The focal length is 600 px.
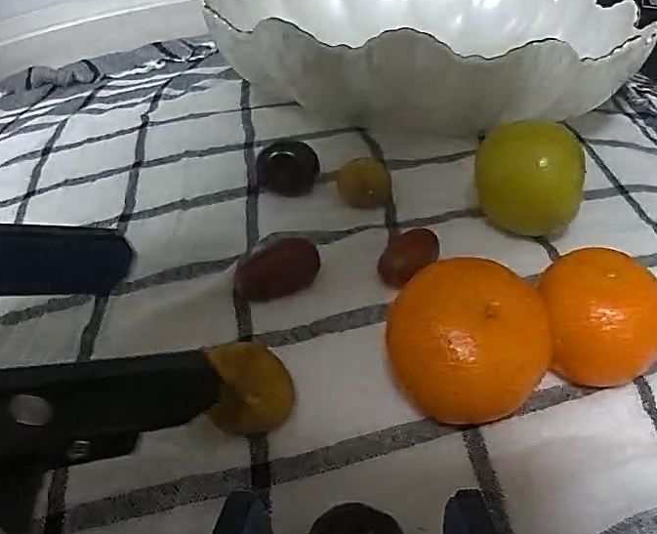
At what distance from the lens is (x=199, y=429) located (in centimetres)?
16.8

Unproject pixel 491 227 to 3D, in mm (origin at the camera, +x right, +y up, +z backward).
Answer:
(68, 17, -247)

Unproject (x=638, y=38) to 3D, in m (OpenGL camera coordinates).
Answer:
(0.152, 0.120, -0.259)

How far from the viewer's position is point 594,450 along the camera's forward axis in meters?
0.15

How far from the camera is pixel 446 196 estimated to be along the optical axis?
0.27m

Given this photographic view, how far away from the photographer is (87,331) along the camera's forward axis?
0.20 m

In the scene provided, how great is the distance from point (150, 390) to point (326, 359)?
8.3 cm

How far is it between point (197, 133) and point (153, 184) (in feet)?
0.20

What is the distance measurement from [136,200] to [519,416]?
0.20 metres

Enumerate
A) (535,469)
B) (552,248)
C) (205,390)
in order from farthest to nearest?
(552,248)
(535,469)
(205,390)

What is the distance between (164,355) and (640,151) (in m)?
0.30

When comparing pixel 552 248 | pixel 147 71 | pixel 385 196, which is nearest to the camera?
pixel 552 248

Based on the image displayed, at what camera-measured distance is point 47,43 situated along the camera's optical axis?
46.0 cm

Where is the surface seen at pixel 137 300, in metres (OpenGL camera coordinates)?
(-0.072, -0.011, -0.218)

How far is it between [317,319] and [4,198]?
20.5 cm

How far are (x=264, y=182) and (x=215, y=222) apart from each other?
0.03 meters

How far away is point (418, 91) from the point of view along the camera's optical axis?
0.27 m

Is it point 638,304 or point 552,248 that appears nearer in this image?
point 638,304

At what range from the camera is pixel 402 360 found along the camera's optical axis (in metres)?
0.16

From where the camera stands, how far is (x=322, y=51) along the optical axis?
0.863ft

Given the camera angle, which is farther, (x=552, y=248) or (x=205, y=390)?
(x=552, y=248)

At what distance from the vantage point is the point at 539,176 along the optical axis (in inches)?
8.54
